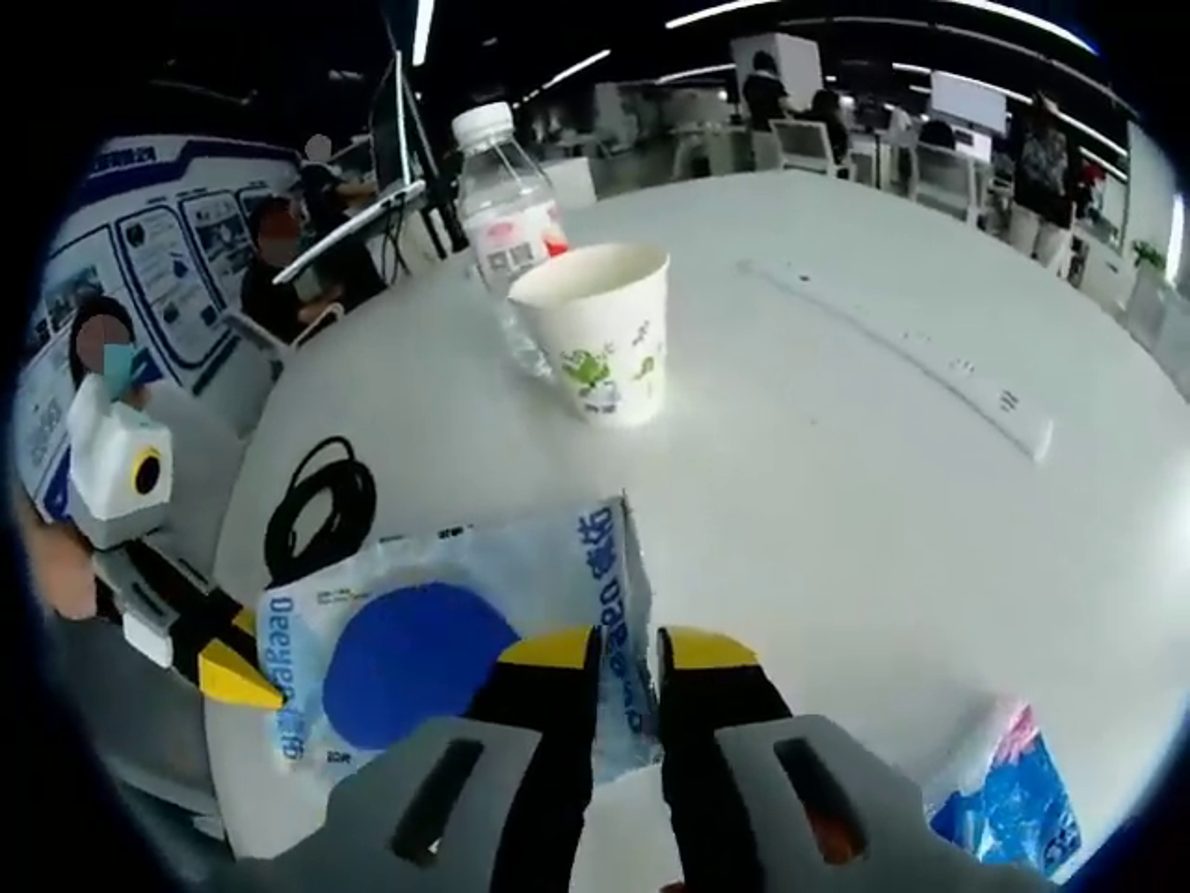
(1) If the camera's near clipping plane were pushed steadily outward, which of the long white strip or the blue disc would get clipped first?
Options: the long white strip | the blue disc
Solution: the blue disc
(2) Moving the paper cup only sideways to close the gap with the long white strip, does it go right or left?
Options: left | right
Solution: right
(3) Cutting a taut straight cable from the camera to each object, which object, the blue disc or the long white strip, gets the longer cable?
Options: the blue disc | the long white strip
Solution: the long white strip
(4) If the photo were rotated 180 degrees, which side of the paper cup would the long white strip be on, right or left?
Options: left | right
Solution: left
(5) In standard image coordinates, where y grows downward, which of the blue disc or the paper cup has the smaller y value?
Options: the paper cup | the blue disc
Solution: the paper cup
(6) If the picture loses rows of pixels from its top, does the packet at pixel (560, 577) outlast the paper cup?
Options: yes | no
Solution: yes
